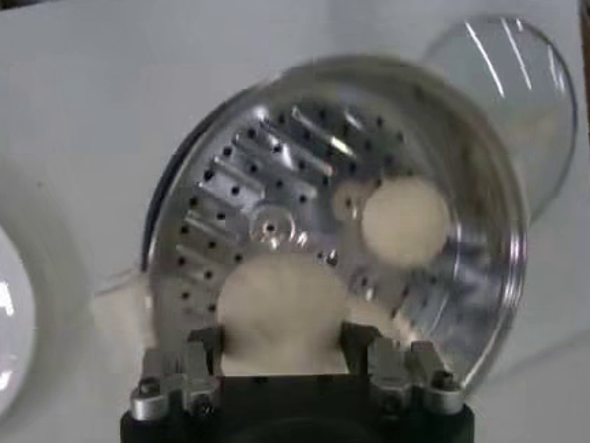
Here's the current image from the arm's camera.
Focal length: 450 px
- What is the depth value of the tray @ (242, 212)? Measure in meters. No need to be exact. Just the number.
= 0.37
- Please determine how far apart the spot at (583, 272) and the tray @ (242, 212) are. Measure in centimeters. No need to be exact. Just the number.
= 62
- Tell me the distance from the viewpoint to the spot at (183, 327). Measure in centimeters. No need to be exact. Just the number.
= 36
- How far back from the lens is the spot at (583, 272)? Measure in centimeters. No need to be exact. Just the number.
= 72
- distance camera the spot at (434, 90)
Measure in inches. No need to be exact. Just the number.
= 13
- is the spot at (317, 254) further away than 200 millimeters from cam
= Yes
